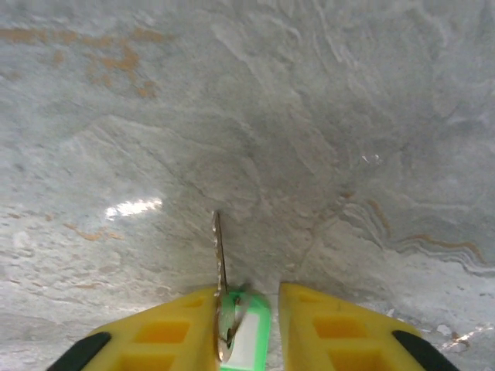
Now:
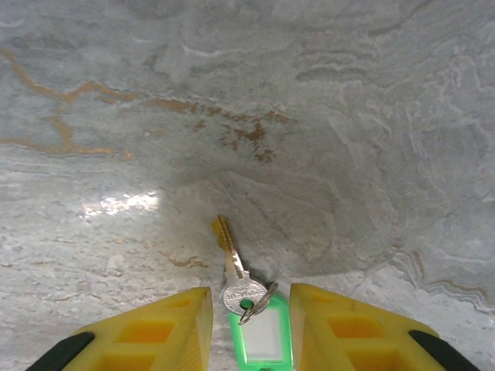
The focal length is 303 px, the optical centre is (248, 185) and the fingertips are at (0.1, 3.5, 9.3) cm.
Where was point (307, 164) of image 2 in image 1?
[201, 95]
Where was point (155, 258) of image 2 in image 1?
[62, 232]
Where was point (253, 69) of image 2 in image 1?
out of view
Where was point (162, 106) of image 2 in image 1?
[4, 37]
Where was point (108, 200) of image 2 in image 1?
out of view
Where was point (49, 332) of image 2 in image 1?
out of view
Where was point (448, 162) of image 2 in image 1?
[389, 71]
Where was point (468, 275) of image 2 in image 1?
[448, 227]
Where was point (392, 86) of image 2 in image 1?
out of view
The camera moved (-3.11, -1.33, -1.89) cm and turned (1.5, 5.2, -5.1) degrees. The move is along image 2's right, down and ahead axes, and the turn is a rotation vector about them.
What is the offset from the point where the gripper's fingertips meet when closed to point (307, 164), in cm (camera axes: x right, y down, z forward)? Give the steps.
Match in image 1: (201, 95)
Lens distortion: small
Corrected for the turn = (201, 95) rotated by (-1.5, -5.2, 5.1) degrees = (181, 97)
Parallax in x = 181 - 307 = -126 px
Pixels from centre = 181 - 248 = -67 px
Depth = (focal length × move right - pixels from centre × move ahead) / parallax = (303 × (-3.11) - (-67) × (-1.89)) / (-126) = (-942.33 - 126.63) / (-126) = -1068.96 / (-126) = 8.5 cm
Right of the camera = (x - centre x) × depth / focal length = (307 - 248) × 8.5 / 303 = 1.7 cm
Down from the camera = (y - centre y) × depth / focal length = (164 - 185) × 8.5 / 303 = -0.6 cm
From the fingertips = (right, down, depth) - fingertips = (1.7, -0.6, 8.5) - (0.1, 3.5, 9.3) = (1.6, -4.1, -0.8) cm
Between the fingers? no
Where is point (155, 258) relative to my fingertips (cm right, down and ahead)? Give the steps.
Match in image 1: (62, 232)
Lens distortion: small
Corrected for the turn = (62, 232) rotated by (-1.5, -5.2, 5.1) degrees = (17, 224)
Parallax in x = 17 - 155 = -138 px
Pixels from centre = 17 - 248 = -231 px
Depth = (focal length × move right - pixels from centre × move ahead) / parallax = (303 × (-3.11) - (-231) × (-1.89)) / (-138) = (-942.33 - 436.59) / (-138) = -1378.92 / (-138) = 10.0 cm
Right of the camera = (x - centre x) × depth / focal length = (155 - 248) × 10.0 / 303 = -3.1 cm
Down from the camera = (y - centre y) × depth / focal length = (258 - 185) × 10.0 / 303 = 2.4 cm
From the fingertips = (right, down, depth) - fingertips = (-3.1, 2.4, 10.0) - (0.1, 3.5, 9.3) = (-3.2, -1.1, 0.7) cm
Between the fingers? maybe
